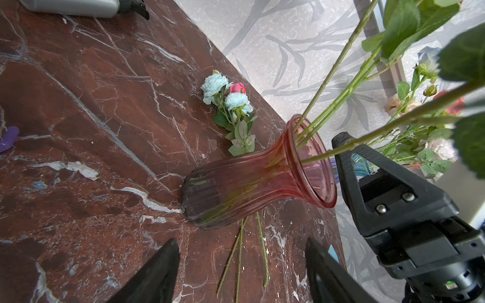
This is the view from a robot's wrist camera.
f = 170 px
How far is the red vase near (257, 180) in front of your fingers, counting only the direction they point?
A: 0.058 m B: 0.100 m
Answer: B
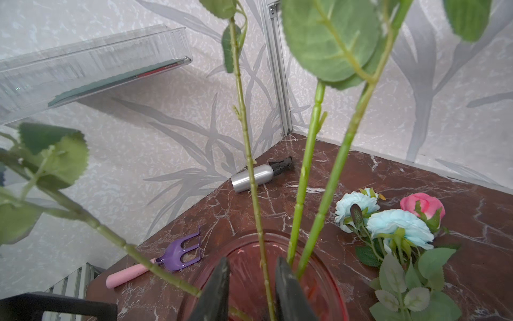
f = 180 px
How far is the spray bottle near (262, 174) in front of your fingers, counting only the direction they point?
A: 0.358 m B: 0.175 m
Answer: A
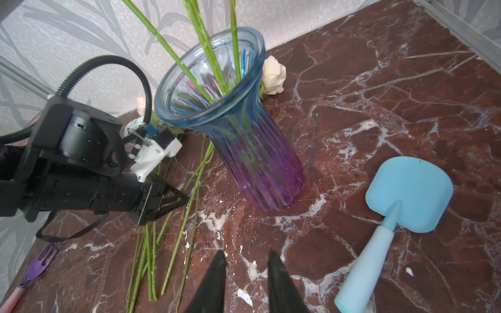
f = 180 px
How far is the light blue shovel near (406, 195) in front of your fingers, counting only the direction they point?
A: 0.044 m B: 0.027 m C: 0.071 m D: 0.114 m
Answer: D
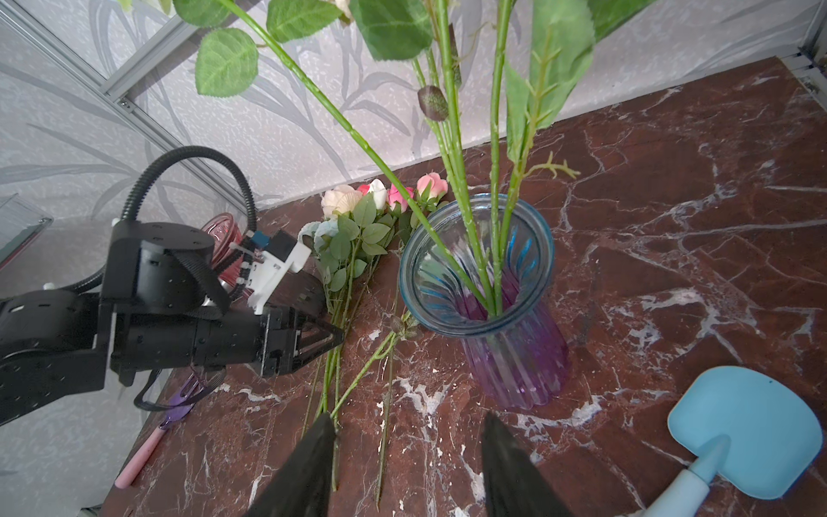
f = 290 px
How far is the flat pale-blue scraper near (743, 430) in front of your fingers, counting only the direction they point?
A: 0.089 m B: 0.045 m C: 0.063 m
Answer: A
